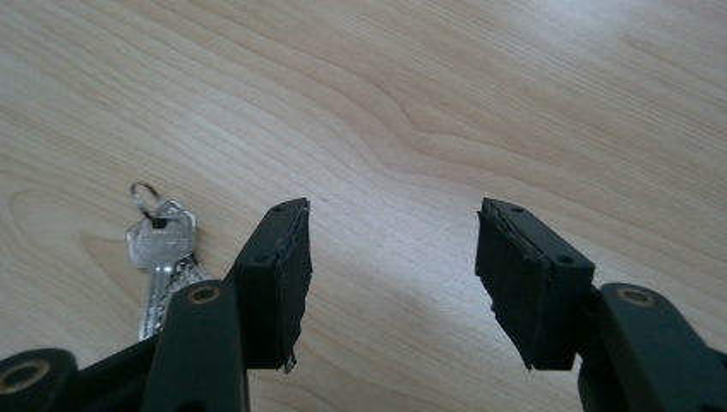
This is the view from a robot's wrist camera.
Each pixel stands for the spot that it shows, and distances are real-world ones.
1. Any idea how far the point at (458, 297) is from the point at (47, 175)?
I get 19.6 cm.
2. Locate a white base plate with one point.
I don't see a white base plate.
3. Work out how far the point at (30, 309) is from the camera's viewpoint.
The point at (30, 309) sits about 15.4 cm away.
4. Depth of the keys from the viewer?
I'd say 15.3 cm.
